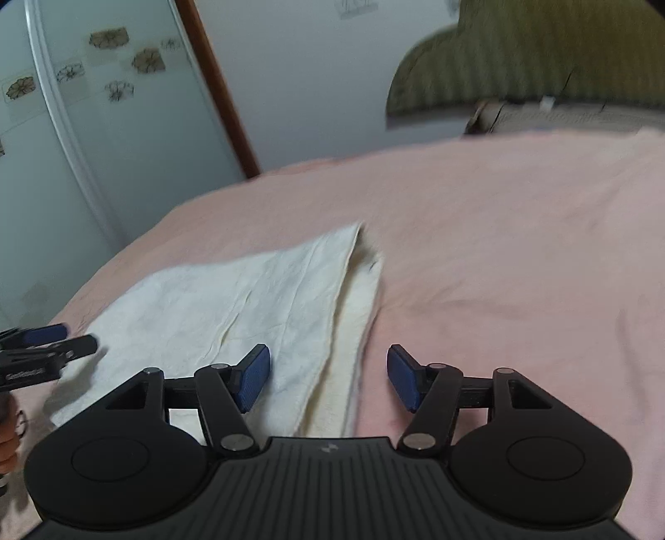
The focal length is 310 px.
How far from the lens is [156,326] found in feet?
0.778

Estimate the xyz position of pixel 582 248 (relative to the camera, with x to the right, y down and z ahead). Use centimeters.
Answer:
(19.4, -2.3, 18.0)

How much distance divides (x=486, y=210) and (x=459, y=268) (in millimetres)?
96

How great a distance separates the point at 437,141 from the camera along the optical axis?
1.169 meters

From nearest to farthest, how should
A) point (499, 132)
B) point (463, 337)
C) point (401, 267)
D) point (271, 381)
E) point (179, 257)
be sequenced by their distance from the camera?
point (271, 381) → point (463, 337) → point (401, 267) → point (179, 257) → point (499, 132)

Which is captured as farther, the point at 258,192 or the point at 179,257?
the point at 258,192

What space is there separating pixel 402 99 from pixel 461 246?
1114 millimetres

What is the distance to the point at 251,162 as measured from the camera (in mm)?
1508

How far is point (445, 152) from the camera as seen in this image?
42.9cm

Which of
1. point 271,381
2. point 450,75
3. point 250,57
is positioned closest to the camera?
point 271,381

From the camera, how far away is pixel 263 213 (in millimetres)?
445

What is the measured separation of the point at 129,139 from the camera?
90.2cm

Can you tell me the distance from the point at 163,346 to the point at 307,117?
1.354 metres

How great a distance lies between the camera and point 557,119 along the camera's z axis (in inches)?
26.56

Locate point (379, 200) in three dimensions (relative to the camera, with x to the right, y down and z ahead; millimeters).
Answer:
(57, -91, 355)

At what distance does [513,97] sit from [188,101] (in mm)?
1374

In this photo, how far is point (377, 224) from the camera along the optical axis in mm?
310

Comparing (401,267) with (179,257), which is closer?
(401,267)

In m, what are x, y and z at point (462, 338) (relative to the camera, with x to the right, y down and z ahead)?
(0.077, 0.035, 0.167)

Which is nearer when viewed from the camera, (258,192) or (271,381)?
(271,381)

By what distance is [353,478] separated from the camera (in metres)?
0.047

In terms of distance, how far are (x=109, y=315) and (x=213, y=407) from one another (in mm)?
273
